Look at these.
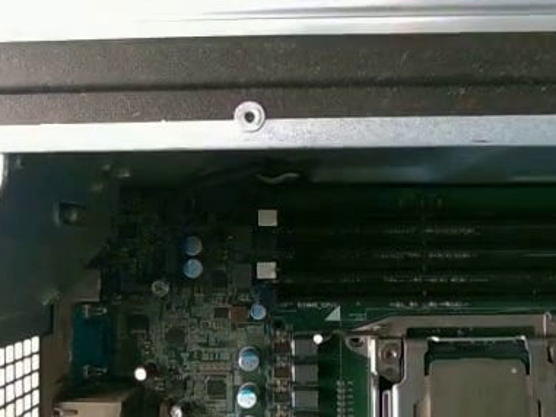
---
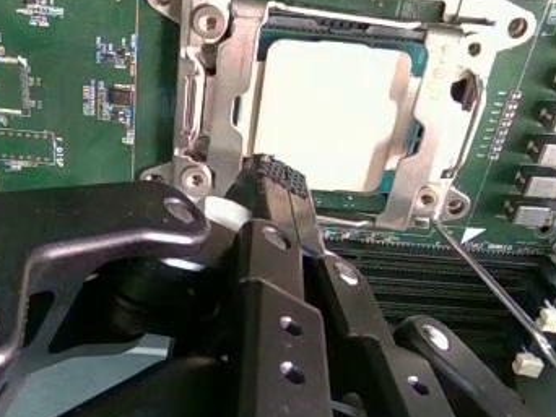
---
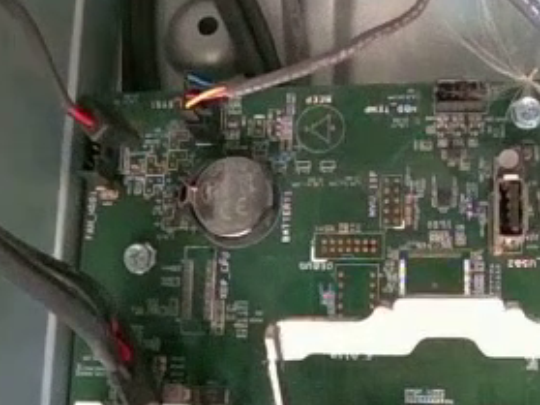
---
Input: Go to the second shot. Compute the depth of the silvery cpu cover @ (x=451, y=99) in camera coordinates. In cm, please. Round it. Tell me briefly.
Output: 17 cm, roughly.
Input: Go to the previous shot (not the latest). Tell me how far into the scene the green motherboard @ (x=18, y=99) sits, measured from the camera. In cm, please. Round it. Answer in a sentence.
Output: That's 18 cm.
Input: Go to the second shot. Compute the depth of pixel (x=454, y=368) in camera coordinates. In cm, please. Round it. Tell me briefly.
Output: About 11 cm from the camera.
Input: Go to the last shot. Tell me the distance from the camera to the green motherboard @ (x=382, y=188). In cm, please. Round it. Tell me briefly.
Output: Maybe 19 cm.
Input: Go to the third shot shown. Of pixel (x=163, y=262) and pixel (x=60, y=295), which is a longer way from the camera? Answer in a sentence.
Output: Pixel (x=163, y=262) sits farther back.
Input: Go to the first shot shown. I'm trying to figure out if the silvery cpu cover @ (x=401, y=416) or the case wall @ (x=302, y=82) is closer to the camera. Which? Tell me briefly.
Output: Closer: the case wall
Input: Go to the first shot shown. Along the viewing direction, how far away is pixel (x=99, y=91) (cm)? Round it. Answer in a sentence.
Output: I'd estimate 10 cm.
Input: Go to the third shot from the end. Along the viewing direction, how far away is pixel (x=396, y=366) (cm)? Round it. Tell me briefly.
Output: Estimated at 23 cm.
